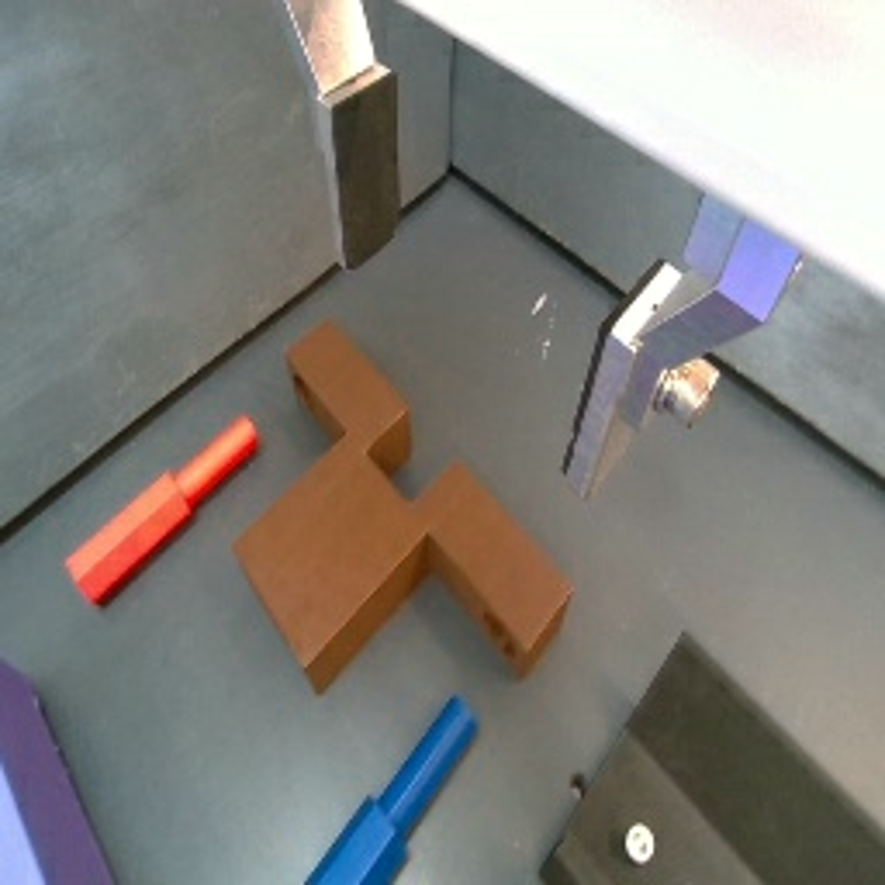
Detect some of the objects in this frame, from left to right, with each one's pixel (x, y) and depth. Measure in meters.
- red peg: [98, 568]; 0.258 m
- brown block: [340, 551]; 0.245 m
- blue peg: [371, 848]; 0.200 m

